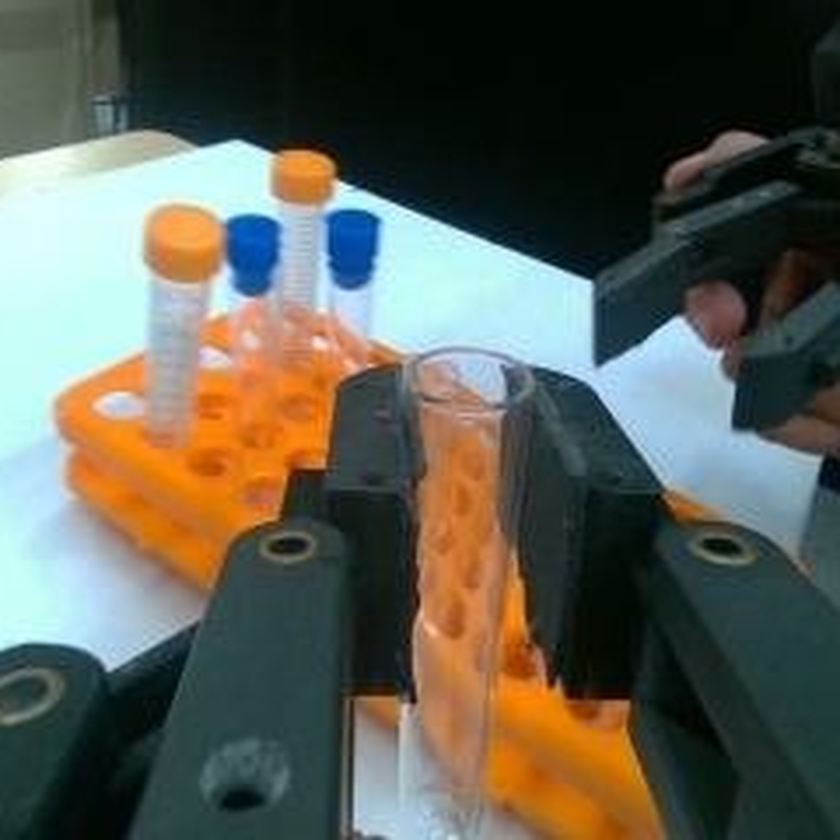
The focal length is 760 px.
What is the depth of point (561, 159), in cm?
112.1
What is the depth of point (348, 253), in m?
0.216
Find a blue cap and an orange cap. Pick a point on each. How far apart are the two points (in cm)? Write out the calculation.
Blue cap: pixel (351, 225), depth: about 21.5 cm
Orange cap: pixel (183, 229), depth: about 19.5 cm
Gap in the image plane: about 4.3 cm
Depth gap = 21.5 - 19.5 = 2.0 cm
Straight-line distance = sqrt(gap in the image plane^2 + depth gap^2) = sqrt(4.3^2 + 2.0^2) = 4.7 cm
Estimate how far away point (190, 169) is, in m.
0.572
